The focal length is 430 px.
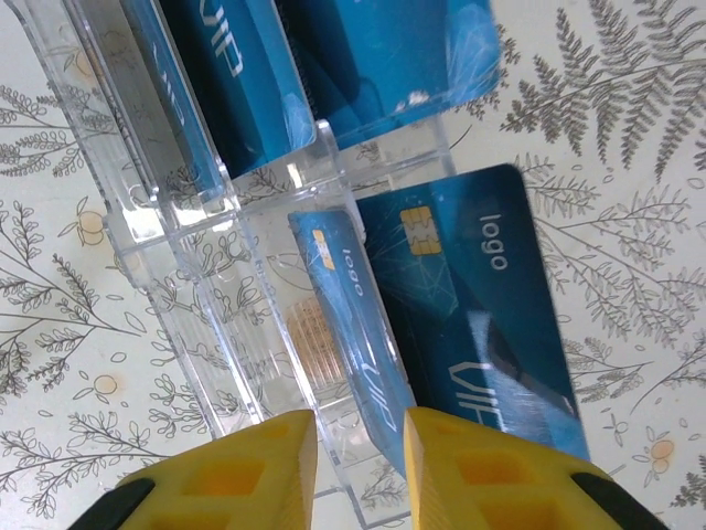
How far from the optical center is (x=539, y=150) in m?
0.190

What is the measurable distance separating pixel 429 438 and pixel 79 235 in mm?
162

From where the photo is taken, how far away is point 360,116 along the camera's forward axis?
0.298 feet

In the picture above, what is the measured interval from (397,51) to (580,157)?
0.149 meters

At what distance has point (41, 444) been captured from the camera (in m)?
0.184

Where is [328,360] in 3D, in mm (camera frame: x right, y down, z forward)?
(-13, 43, 194)

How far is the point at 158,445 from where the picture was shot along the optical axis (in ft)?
0.628

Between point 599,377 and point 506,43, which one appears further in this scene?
point 599,377

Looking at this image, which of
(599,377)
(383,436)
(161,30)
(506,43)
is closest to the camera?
(161,30)

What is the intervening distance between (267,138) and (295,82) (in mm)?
21

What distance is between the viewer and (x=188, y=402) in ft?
0.623

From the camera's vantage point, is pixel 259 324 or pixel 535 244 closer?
pixel 535 244

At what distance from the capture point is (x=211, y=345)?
0.611 feet

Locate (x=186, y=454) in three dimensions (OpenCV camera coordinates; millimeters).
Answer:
(-28, 31, 71)

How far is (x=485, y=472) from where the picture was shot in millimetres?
73

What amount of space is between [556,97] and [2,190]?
0.753ft

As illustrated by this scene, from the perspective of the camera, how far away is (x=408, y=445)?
8.9 centimetres

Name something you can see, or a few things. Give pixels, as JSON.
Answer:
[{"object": "clear rack", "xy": [132, 189]}]
